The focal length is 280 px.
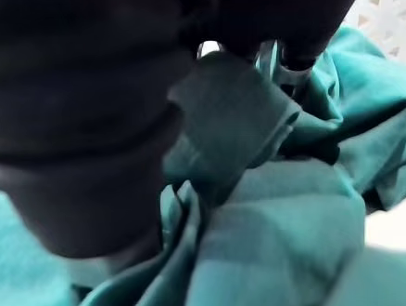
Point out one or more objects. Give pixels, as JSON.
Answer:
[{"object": "teal cloth", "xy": [304, 240]}]

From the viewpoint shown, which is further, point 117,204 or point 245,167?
point 245,167

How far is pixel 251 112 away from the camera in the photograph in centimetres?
8.5

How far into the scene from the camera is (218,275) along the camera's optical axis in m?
0.07

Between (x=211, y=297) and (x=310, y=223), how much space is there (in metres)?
0.04

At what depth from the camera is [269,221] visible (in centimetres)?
8.1

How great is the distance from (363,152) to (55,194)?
118 mm

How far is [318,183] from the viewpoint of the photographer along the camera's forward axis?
0.11 meters

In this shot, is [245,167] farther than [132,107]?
Yes

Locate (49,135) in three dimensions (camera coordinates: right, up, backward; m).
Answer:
(-0.029, 0.003, -0.056)

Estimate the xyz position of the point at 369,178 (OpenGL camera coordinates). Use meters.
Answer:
(0.076, -0.012, -0.123)

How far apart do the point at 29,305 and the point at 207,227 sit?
6.4 cm

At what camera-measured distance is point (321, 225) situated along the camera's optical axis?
8.9cm

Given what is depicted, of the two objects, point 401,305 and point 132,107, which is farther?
point 401,305

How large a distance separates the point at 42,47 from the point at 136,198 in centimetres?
3.3

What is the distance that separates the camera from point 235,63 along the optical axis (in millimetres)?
82

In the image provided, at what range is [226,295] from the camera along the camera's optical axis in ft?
0.22

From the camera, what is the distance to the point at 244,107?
0.279ft
